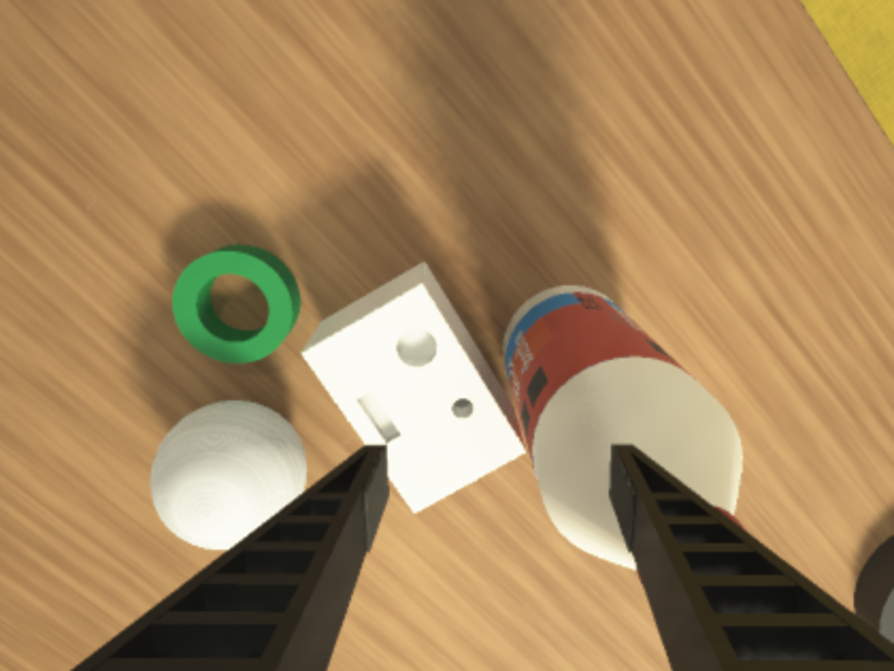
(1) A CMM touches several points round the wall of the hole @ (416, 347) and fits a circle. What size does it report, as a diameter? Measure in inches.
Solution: 0.7 inches.
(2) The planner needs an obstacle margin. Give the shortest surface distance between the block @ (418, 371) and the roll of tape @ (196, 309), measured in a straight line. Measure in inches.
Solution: 0.4 inches.
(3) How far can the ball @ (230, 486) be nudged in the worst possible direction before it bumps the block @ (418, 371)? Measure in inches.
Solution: 1.3 inches.
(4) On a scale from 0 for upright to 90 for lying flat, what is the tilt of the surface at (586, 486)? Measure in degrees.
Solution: 29 deg.
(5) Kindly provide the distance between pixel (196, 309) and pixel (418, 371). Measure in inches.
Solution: 4.2 inches.
